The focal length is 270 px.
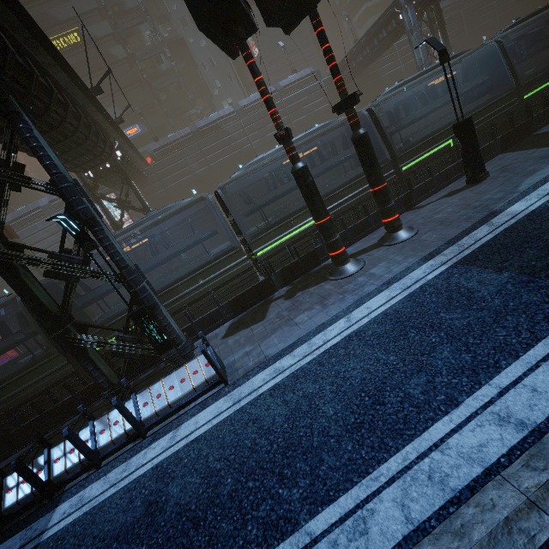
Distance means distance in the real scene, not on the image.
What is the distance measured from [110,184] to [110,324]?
60.5 feet

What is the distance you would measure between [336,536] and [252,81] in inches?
2209

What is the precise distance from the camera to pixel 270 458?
4.60 metres

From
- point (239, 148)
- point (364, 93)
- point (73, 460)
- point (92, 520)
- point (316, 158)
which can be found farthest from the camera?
point (364, 93)

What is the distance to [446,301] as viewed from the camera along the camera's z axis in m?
5.89

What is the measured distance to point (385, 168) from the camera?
1322 centimetres

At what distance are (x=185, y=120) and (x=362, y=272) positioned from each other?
44.9 metres

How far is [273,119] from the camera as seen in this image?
830 centimetres

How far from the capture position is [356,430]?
14.1 ft

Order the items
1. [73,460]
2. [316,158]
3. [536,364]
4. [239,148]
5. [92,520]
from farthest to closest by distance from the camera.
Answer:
[239,148] → [316,158] → [73,460] → [92,520] → [536,364]

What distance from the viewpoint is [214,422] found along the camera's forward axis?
606 centimetres

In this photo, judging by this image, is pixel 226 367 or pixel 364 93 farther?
pixel 364 93

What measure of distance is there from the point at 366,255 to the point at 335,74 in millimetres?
5922

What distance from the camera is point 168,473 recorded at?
17.7ft

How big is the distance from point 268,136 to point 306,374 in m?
34.8

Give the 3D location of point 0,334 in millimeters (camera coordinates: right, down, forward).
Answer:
(-10577, 2301, 10594)

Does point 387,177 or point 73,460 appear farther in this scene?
point 387,177

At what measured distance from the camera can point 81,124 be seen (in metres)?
13.2

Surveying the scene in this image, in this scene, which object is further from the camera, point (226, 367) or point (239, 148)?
point (239, 148)

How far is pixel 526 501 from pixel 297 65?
55385mm

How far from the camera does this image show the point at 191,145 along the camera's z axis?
32531 millimetres

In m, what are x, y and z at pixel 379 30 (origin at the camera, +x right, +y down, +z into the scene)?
(10.16, -23.60, 26.55)

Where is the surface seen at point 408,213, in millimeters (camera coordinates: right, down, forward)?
(5838, -2667, 11938)
